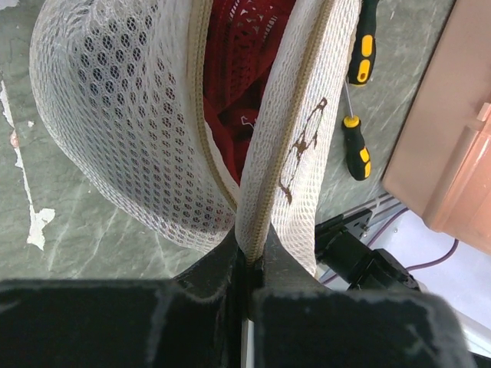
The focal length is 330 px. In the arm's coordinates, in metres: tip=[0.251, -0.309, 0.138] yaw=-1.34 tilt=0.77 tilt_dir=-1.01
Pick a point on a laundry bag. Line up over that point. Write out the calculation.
Laundry bag: pixel (172, 156)
Going straight down, the gripper lands at: (136, 126)
Offset right in the picture ≈ -0.022 m (as if seen from straight overhead; perspective puts the point's pixel right of the landing spot)
Offset up in the picture ≈ 0.034 m (as if seen from straight overhead; perspective puts the point's pixel below the landing spot)
Picture right, in the arm's axes = (cos(yaw), sin(yaw)) = (cos(-1.34), sin(-1.34)) = (0.229, -0.973)
Picture up, in the arm's axes = (-sin(yaw), cos(yaw)) = (0.973, 0.229)
Move = offset right × picture right + offset up × picture up = -0.022 × (0.229, -0.973) + 0.034 × (0.973, 0.229) = (0.028, 0.029) m
New position = tip + move = (0.251, -0.309) + (0.028, 0.029) = (0.279, -0.280) m
Distance to move = √(0.028² + 0.029²) = 0.040 m
Lined up to begin with (within 0.02 m)? 0.040 ≥ 0.02, so no
